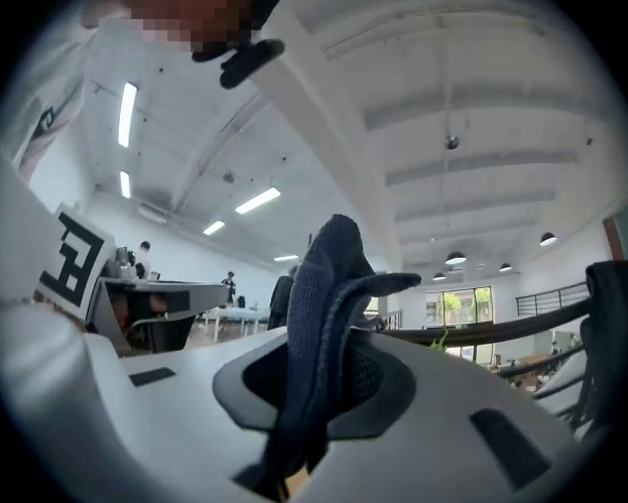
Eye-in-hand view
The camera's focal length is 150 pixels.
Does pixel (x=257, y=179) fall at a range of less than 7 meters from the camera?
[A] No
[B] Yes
[B] Yes
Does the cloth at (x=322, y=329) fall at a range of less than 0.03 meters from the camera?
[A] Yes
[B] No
[B] No
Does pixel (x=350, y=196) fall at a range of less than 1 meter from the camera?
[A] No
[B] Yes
[A] No
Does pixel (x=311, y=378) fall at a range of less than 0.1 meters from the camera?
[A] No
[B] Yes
[B] Yes
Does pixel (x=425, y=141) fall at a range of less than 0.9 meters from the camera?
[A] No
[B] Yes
[A] No
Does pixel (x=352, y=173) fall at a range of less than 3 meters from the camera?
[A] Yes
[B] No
[A] Yes
